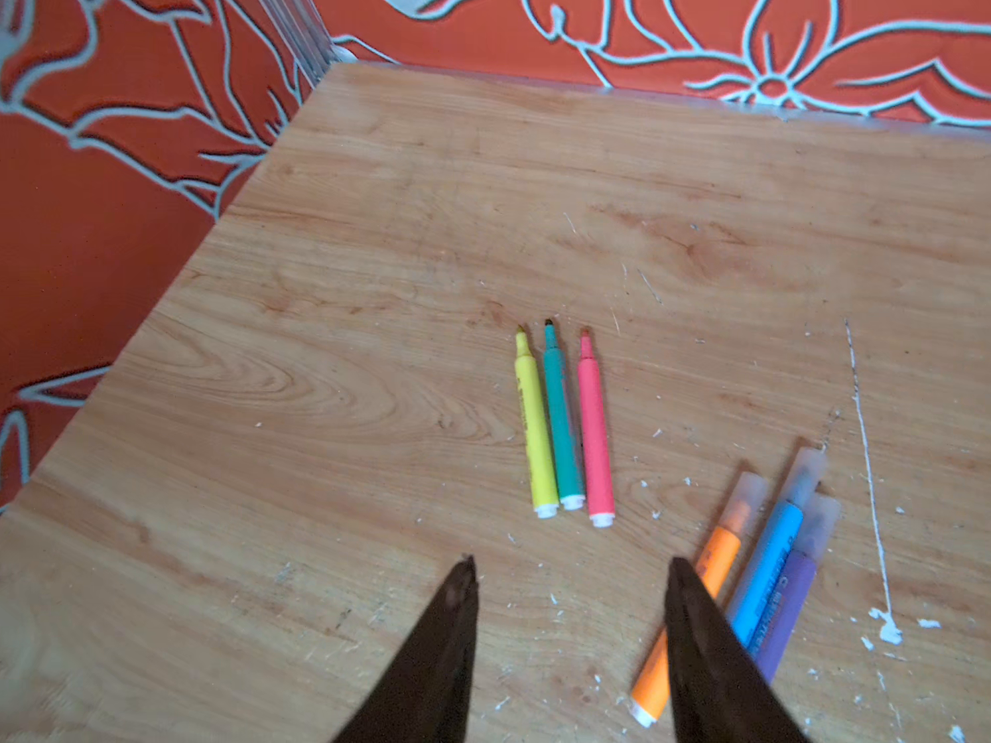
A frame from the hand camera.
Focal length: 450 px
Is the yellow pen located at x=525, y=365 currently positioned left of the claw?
Yes.
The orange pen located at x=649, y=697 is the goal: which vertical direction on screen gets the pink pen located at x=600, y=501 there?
Down.
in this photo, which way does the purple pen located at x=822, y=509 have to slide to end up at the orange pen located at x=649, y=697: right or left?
Left.
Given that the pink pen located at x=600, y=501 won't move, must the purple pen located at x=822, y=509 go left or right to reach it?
Left.
